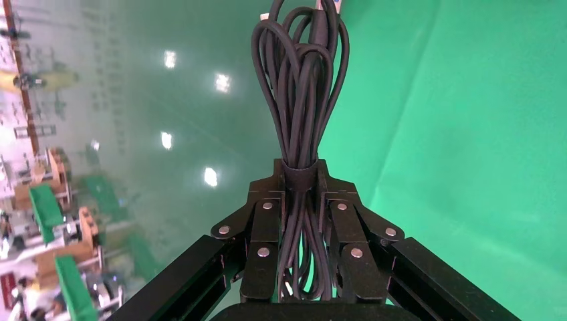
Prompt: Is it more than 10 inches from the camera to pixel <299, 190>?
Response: No.

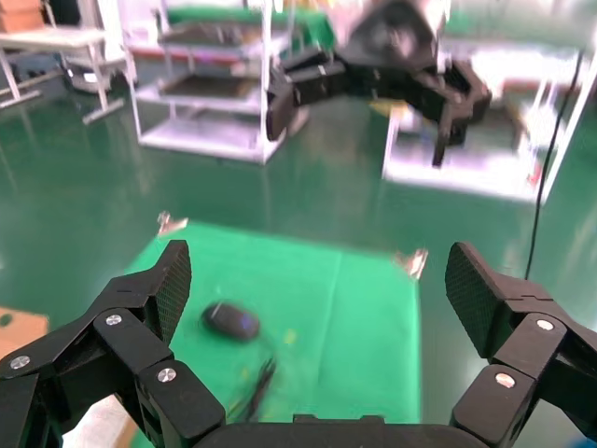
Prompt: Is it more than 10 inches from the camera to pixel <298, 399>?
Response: Yes.

